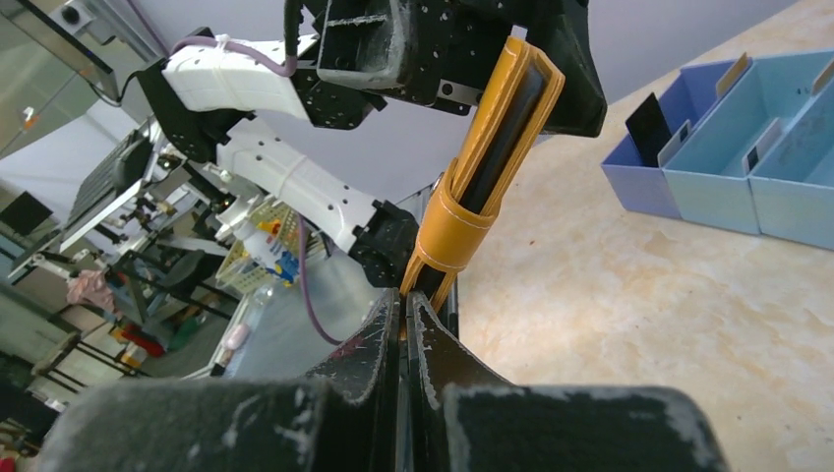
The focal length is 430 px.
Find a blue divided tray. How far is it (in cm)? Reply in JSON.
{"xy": [719, 182], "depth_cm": 36.3}
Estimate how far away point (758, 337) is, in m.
0.325
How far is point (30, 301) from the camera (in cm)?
360.0
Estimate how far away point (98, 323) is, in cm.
358.8
